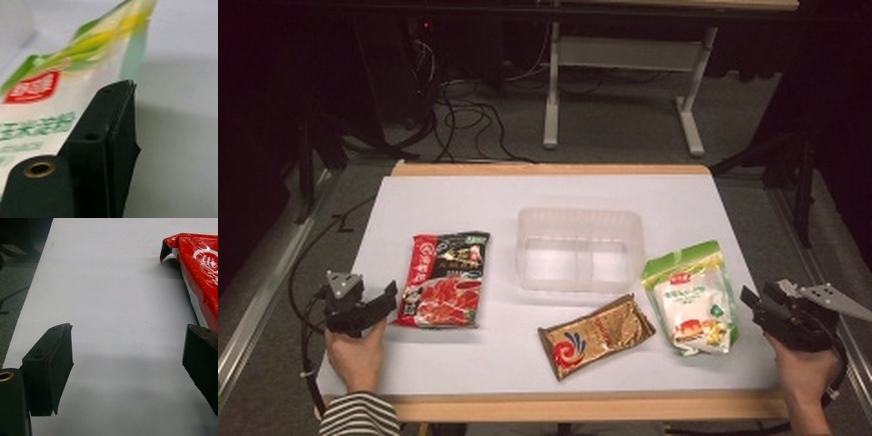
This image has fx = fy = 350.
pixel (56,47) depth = 11.9 inches
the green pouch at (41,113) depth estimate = 7.3 inches
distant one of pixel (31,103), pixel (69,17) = pixel (69,17)
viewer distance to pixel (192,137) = 8.1 inches
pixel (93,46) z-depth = 7.0 inches
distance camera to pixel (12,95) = 8.2 inches
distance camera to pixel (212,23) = 11.1 inches
